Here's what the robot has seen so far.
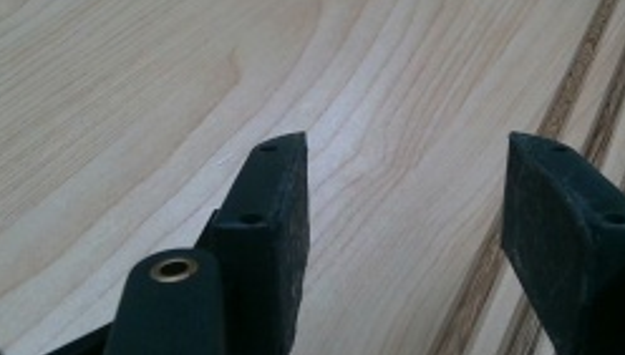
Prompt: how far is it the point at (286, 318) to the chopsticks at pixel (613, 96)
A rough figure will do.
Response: 7 inches

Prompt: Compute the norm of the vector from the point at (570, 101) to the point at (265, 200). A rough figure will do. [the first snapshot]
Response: 6 inches

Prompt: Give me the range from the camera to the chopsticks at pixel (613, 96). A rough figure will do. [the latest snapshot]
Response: 8 inches

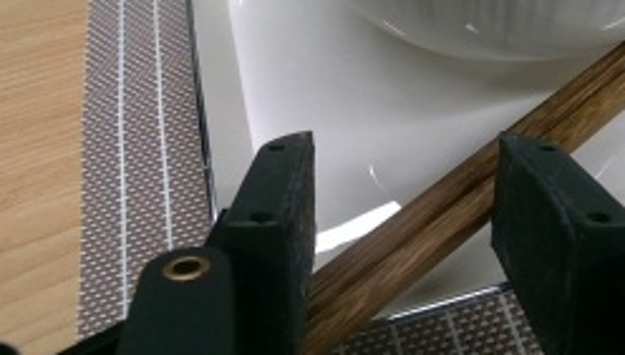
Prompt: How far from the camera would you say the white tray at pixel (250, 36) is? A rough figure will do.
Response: 7 inches

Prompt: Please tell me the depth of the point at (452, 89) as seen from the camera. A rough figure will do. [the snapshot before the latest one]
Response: 8 inches

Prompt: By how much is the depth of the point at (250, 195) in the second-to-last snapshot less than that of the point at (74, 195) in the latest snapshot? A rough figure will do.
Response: 3 inches

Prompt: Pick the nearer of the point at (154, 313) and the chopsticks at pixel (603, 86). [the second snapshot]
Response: The point at (154, 313)

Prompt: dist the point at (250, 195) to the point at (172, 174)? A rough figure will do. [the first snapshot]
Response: 4 inches

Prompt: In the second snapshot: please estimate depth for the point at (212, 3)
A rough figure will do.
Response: 7 inches

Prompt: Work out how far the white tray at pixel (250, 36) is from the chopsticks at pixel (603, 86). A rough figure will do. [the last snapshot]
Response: 4 inches

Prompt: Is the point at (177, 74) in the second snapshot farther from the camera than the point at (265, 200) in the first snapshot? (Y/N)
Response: Y

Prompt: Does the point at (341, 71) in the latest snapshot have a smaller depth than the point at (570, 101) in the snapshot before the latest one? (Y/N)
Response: Y

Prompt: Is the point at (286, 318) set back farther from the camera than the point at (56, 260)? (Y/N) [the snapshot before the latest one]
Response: N

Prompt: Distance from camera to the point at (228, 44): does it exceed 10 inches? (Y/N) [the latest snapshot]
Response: N

